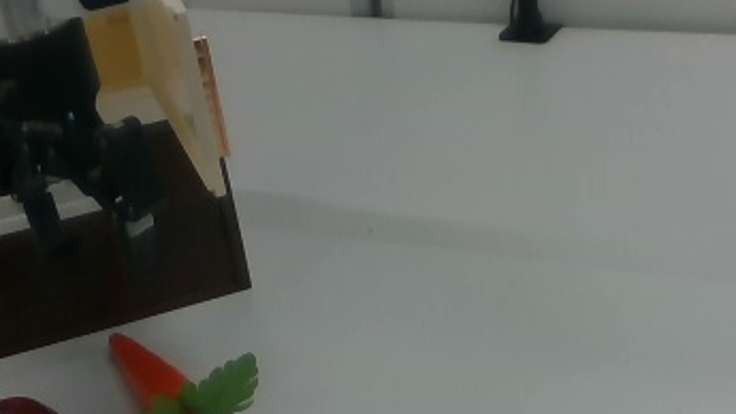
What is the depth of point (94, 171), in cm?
85.3
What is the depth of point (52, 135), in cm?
84.1
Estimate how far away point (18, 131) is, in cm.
86.1
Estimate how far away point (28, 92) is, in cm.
80.3
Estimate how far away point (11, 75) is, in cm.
79.7
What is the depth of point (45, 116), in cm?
81.1
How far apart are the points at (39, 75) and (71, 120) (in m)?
0.04
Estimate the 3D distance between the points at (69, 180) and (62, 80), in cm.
7.6
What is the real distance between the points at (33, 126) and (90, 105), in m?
0.05
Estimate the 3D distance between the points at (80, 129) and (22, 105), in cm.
3.8
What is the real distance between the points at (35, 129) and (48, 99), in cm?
4.8
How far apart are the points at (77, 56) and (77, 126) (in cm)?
4.4
